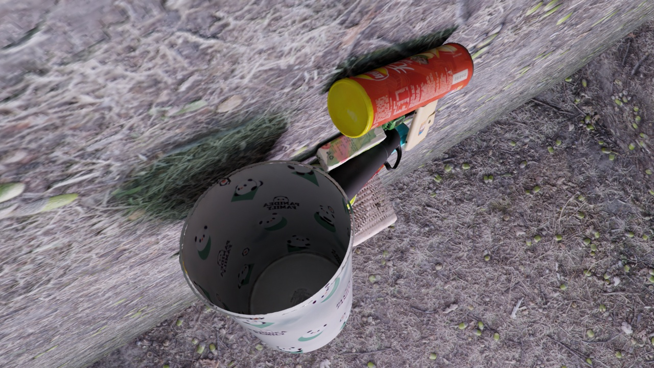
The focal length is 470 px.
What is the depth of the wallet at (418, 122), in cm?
102.1
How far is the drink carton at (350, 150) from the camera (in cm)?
84.7
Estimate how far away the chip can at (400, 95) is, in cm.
61.0
